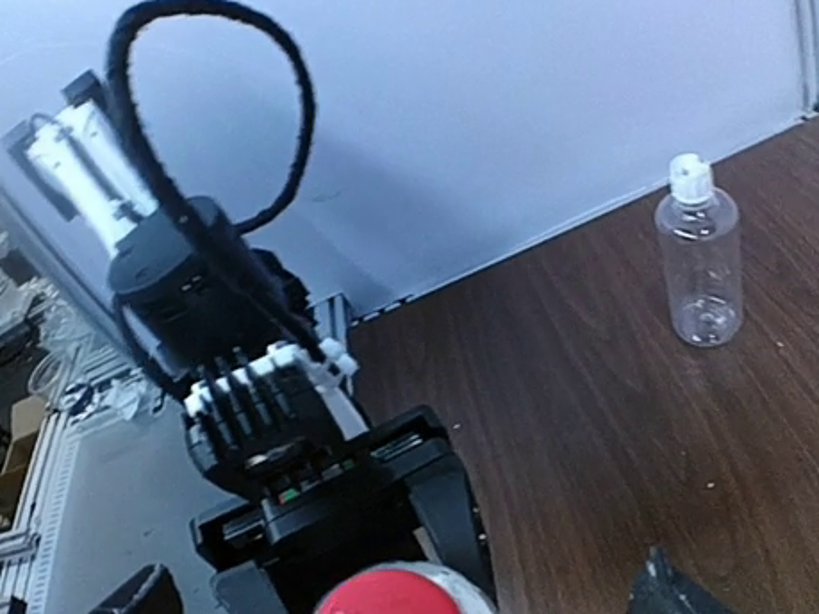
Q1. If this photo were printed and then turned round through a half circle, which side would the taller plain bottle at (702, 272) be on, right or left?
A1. left

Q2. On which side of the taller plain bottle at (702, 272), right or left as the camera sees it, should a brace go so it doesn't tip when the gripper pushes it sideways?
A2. right

